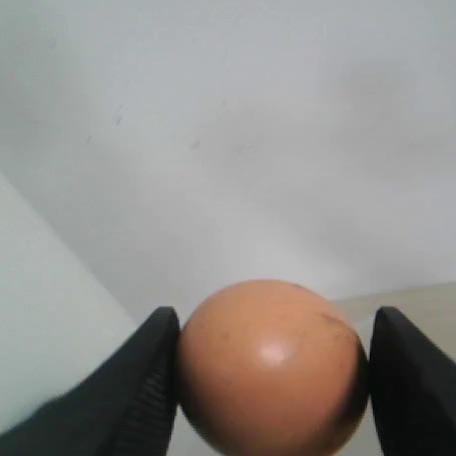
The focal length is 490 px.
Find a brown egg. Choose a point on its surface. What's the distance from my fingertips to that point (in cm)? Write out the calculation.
Where the fingertips would meet: pixel (276, 342), depth ≈ 12.0 cm
Brown egg: pixel (273, 364), depth ≈ 9.6 cm
Forward = object depth − fingertip depth = 9.6 − 12.0 = -2.4 cm
Right of the fingertips ≈ -0.1 cm
Down from the fingertips ≈ -0.2 cm
Straight-line distance = √(forward² + right² + down²) = √((-2.4)² + (-0.1)² + (-0.2)²) = 2.4 cm
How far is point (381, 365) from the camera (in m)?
0.110
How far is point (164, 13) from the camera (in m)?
0.537
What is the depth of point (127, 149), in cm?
71.2
